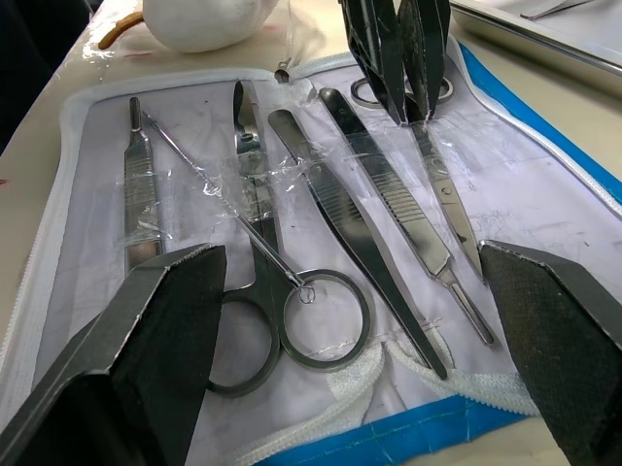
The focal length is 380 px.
[INFO] point (x=233, y=330) depth from viewpoint: 101 mm
[INFO] range to point (x=514, y=380): 86 mm
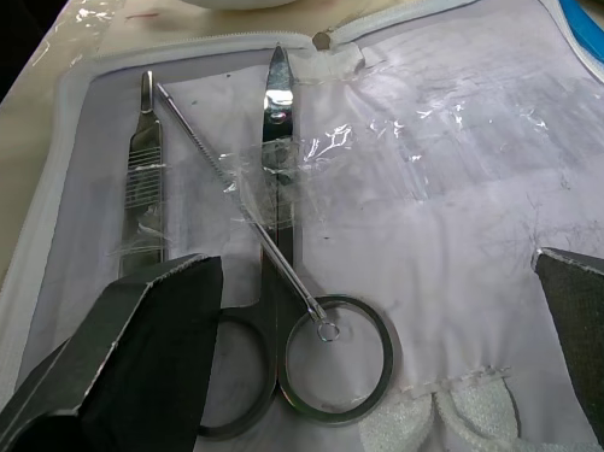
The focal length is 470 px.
[INFO] point (x=334, y=430) depth from viewpoint: 90 mm
[INFO] range to point (x=358, y=87): 161 mm
